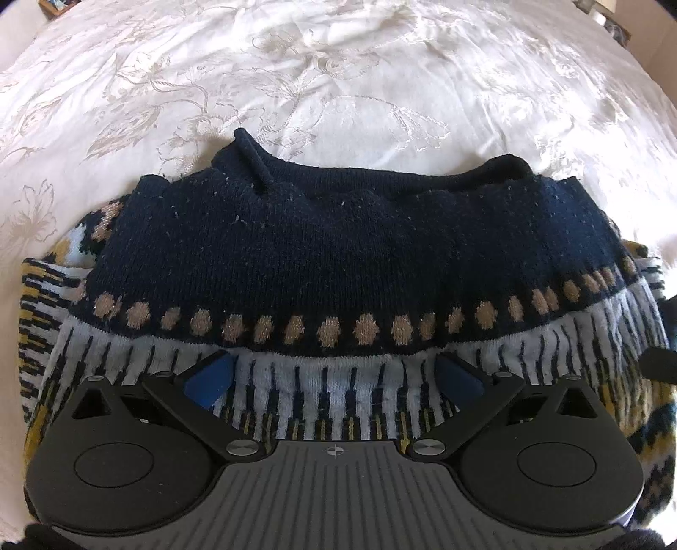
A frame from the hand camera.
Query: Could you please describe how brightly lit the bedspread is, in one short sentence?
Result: The bedspread is brightly lit, especially towards the top of the photo.
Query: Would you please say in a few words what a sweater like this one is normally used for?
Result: Wearing to keep warm
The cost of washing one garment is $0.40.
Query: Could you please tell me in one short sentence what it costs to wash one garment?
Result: Washing one garment costs $0.40.
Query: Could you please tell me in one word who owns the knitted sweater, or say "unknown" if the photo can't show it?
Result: Unknown
Query: From where the camera sits, does the spot at <557, 101> lie nearer than the spot at <253, 90>?
Result: no
